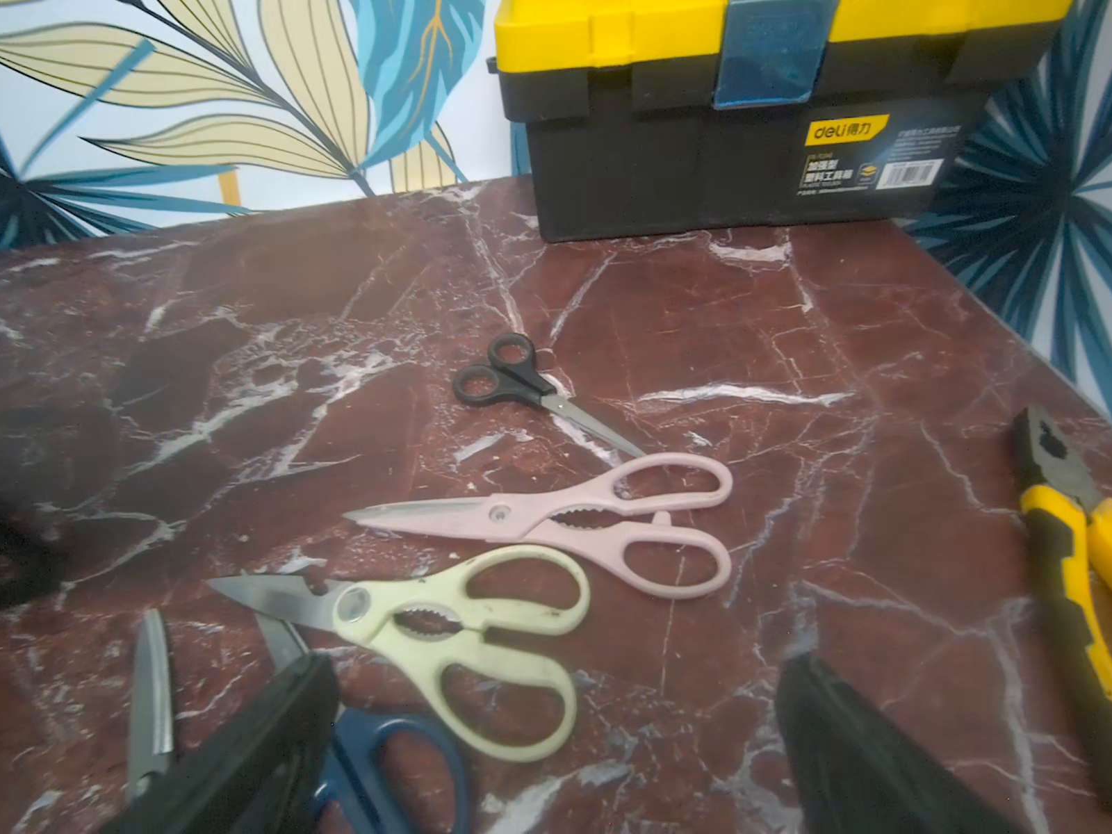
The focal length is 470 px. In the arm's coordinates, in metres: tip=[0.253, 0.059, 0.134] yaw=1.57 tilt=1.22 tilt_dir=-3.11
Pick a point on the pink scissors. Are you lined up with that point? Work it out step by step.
Pink scissors: pixel (511, 516)
Spot straight below the gripper: (583, 777)
Gap right in the picture ~ -0.034 m
Gap up in the picture ~ 0.104 m
Picture right, in the arm's axes = (cos(yaw), sin(yaw)) = (cos(1.57), sin(1.57)) = (0.001, 1.000)
Picture up, in the arm's axes = (-sin(yaw), cos(yaw)) = (-1.000, 0.001)
Move = gap right * picture right + gap up * picture up = -0.034 * (0.001, 1.000) + 0.104 * (-1.000, 0.001) = (-0.104, -0.034) m
Goal = tip + move = (0.253, 0.059) + (-0.104, -0.034) = (0.149, 0.025) m
Distance to move = sqrt((-0.104)**2 + (-0.034)**2) = 0.109 m
Lined up (within 0.02 m)? 0.109 >= 0.02, so no
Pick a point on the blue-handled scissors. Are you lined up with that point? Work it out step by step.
Blue-handled scissors: pixel (353, 786)
Spot straight below the gripper: (583, 777)
Gap right in the picture ~ -0.090 m
Gap up in the picture ~ -0.004 m
Picture right, in the arm's axes = (cos(yaw), sin(yaw)) = (cos(1.57), sin(1.57)) = (0.001, 1.000)
Picture up, in the arm's axes = (-sin(yaw), cos(yaw)) = (-1.000, 0.001)
Move = gap right * picture right + gap up * picture up = -0.090 * (0.001, 1.000) + (-0.004) * (-1.000, 0.001) = (0.004, -0.090) m
Goal = tip + move = (0.253, 0.059) + (0.004, -0.090) = (0.257, -0.031) m
Distance to move = sqrt(0.004**2 + (-0.090)**2) = 0.090 m
Lined up (within 0.02 m)? 0.090 >= 0.02, so no
